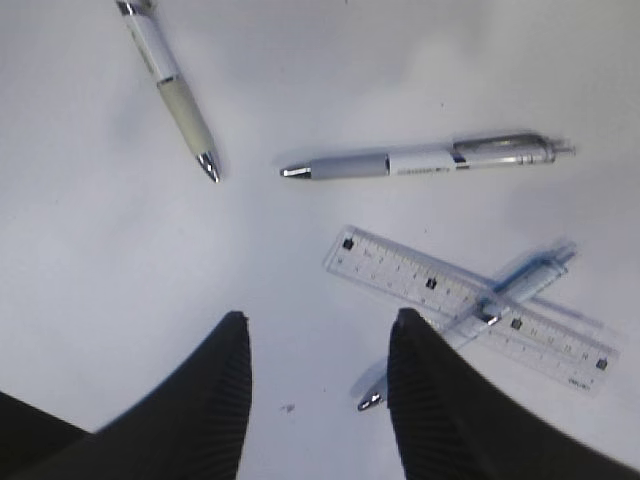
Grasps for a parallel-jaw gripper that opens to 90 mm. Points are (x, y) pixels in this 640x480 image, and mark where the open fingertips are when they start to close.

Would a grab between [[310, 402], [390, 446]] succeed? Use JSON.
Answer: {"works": false, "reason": "misses"}

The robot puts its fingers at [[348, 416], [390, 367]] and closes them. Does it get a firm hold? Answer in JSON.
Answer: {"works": true}

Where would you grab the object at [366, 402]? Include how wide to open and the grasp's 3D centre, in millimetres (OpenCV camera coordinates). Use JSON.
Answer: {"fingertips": [[352, 379], [390, 409]], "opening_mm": 29, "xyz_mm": [29, 100, 285]}

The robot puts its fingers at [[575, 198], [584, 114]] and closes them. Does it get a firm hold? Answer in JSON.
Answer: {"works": false, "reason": "misses"}

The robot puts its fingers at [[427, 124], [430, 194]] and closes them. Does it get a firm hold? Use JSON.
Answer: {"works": true}

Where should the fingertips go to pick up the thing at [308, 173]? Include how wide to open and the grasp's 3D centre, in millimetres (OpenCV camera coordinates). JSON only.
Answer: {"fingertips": [[421, 201], [423, 118]], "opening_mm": 43, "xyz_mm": [52, -31, 254]}

